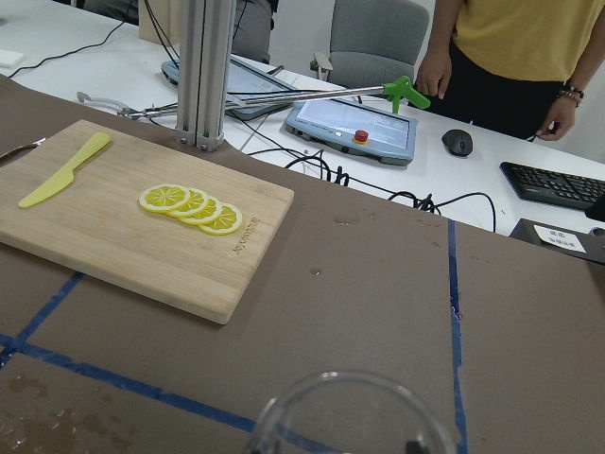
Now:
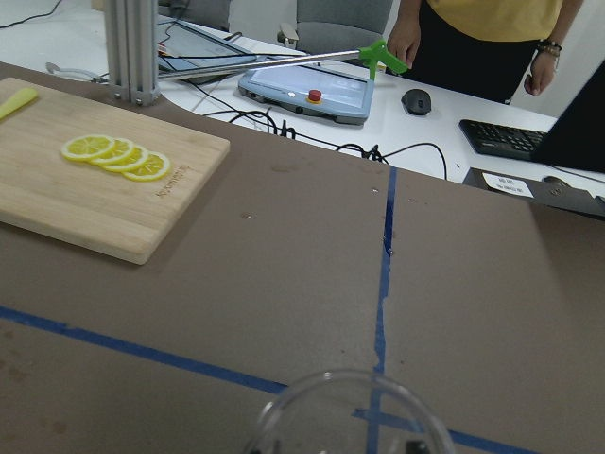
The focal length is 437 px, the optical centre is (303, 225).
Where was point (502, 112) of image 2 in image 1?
[540, 154]
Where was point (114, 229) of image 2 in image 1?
[198, 287]
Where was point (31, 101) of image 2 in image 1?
[105, 146]
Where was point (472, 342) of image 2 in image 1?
[548, 417]
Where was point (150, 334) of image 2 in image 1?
[240, 401]
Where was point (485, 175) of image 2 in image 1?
[536, 227]
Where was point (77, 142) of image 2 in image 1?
[153, 192]
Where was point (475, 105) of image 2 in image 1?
[513, 146]
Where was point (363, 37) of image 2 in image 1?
[394, 67]
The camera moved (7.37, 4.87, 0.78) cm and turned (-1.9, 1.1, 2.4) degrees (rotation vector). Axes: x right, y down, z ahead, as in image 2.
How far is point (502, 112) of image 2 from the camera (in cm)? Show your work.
In image 1: (540, 154)
Lens distortion: small
Corrected for the turn = (540, 154) rotated by (1.9, -1.1, -2.4) degrees = (527, 130)
Parallax in x = 527 - 502 = 25 px
Pixels from centre = 527 - 303 = 224 px
Depth = (focal length · move right - pixels from centre · move ahead) / parallax = (437 · 7.37 - 224 · 0.78) / 25 = (3220.69 - 174.72) / 25 = 3045.97 / 25 = 121.8 cm
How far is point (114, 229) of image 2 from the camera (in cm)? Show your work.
In image 1: (198, 287)
Lens distortion: small
Corrected for the turn = (198, 287) rotated by (1.9, -1.1, -2.4) degrees = (192, 277)
Parallax in x = 192 - 114 = 78 px
Pixels from centre = 192 - 303 = -111 px
Depth = (focal length · move right - pixels from centre · move ahead) / parallax = (437 · 7.37 - (-111) · 0.78) / 78 = (3220.69 - (-86.58)) / 78 = 3307.27 / 78 = 42.4 cm
